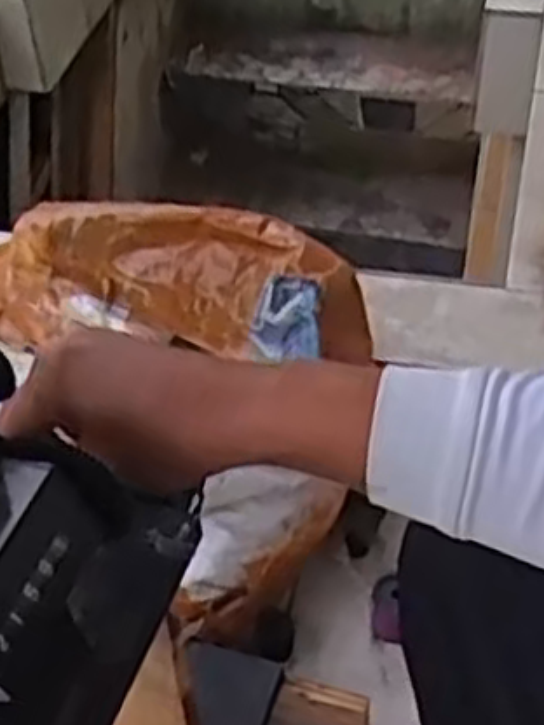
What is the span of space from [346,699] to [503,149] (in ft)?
4.275

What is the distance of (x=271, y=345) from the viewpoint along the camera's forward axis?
1024 mm

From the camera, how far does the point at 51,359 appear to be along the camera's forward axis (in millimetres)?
517

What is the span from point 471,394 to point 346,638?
0.555m

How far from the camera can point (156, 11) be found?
2.443 meters

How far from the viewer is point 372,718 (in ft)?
3.042

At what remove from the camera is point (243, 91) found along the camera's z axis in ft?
8.402

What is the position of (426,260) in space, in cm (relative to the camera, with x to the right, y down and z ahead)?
(33.4, -21.6, 247.3)

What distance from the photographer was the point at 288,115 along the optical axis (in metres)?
2.579

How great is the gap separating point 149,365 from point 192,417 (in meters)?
0.034

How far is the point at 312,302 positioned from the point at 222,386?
0.495 meters

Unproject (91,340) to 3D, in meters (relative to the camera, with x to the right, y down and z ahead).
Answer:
(-0.084, -0.009, 0.519)

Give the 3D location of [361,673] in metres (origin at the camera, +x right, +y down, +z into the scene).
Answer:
(0.079, 0.273, 0.961)

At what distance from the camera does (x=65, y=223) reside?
3.456 feet

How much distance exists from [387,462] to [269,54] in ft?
7.301

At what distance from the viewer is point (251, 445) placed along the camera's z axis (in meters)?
0.490

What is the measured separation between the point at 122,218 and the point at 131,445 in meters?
0.585

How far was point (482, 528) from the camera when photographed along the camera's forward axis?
1.588 feet
